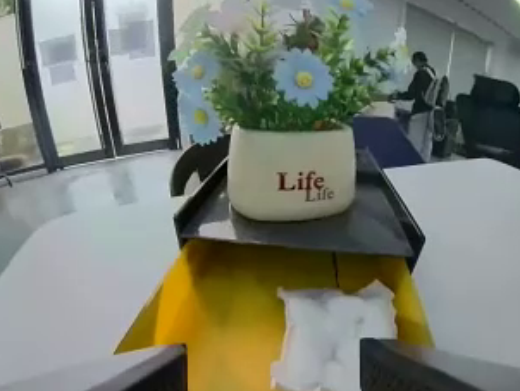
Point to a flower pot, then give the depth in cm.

x=288, y=173, 20 centimeters

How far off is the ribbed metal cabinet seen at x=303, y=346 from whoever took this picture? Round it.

I can't find the ribbed metal cabinet in this picture.

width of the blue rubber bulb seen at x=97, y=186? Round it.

I can't see the blue rubber bulb here.

